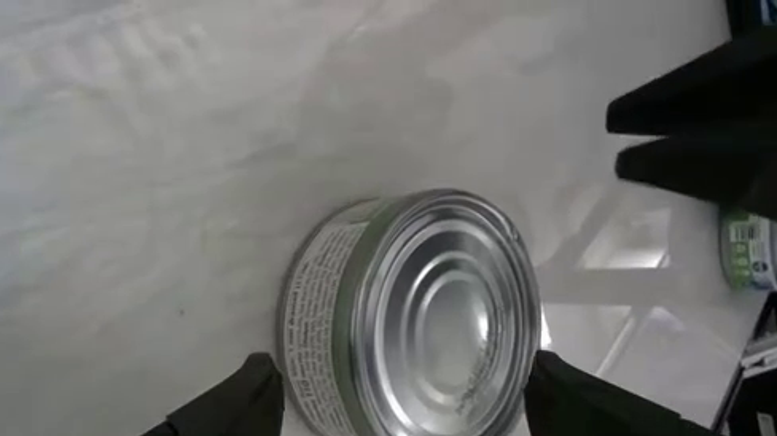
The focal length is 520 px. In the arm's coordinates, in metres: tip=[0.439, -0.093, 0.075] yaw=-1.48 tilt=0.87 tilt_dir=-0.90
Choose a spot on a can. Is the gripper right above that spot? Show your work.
Can: pixel (422, 333)
Spot straight below the gripper: (353, 377)
Offset right in the picture ~ 0.022 m
Offset up in the picture ~ 0.010 m
Picture right, in the arm's axes = (cos(yaw), sin(yaw)) = (cos(-1.48), sin(-1.48)) = (0.091, -0.996)
Picture up, in the arm's axes = (-sin(yaw), cos(yaw)) = (0.996, 0.091)
Move = offset right * picture right + offset up * picture up = 0.022 * (0.091, -0.996) + 0.010 * (0.996, 0.091) = (0.012, -0.021) m
Target = tip + move = (0.439, -0.093) + (0.012, -0.021) = (0.451, -0.114) m
Length of the move = sqrt(0.012**2 + (-0.021)**2) = 0.024 m
Lined up (within 0.02 m)? 0.024 >= 0.02, so no
